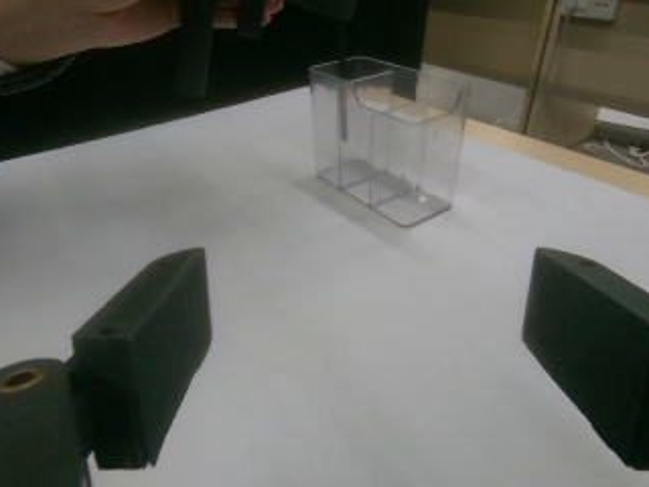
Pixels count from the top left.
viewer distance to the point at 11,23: 28.1 cm
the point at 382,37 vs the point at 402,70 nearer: The point at 402,70
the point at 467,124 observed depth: 57.4 cm
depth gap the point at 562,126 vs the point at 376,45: 66.2 cm
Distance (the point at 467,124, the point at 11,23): 48.6 cm
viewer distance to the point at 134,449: 6.7 cm
